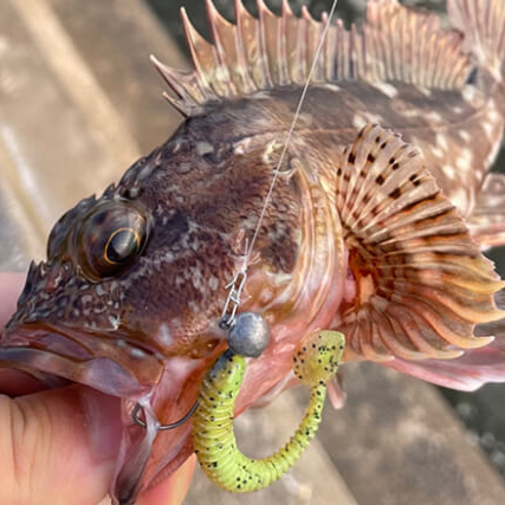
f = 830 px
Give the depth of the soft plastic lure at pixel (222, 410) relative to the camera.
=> 4.8 inches.
